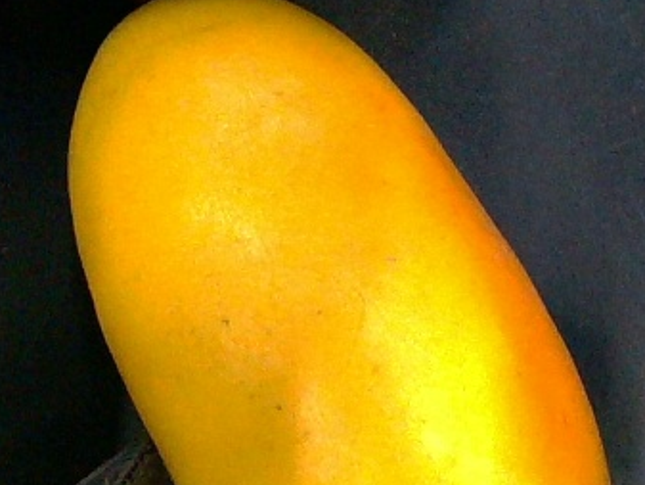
the surface at x=12, y=106 → the surface at x=393, y=321 length: 96 millimeters
the surface at x=538, y=77 depth: 154 millimeters
the surface at x=393, y=321 depth value: 91 millimeters
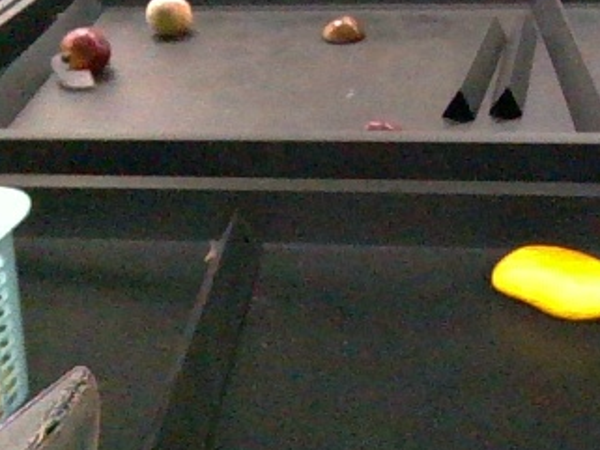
the surface at x=550, y=64 → the surface at x=498, y=346 length: 732 millimeters
the surface at x=498, y=346 depth: 669 millimeters
the surface at x=511, y=25 depth value: 1399 millimeters
